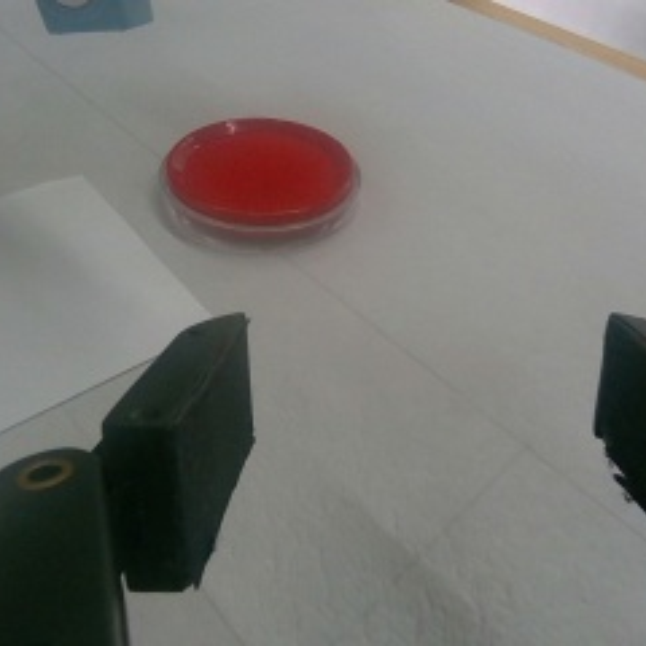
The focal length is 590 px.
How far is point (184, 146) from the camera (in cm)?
23.9
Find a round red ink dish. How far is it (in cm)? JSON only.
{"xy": [262, 173], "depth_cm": 23.7}
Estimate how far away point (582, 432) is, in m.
0.18
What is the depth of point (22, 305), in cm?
19.1
